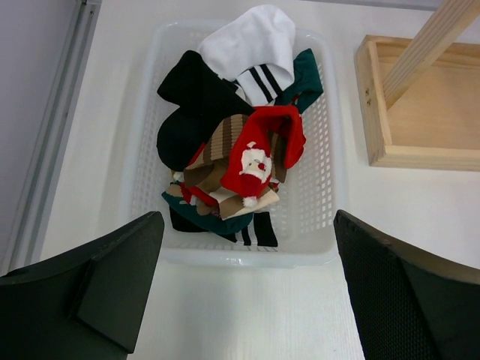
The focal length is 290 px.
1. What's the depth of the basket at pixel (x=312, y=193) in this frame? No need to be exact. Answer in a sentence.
It's 0.41 m away.
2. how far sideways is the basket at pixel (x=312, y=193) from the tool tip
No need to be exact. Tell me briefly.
About 0.09 m right, I think.
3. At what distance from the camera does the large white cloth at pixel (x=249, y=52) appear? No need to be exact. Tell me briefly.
Estimated at 0.45 m.
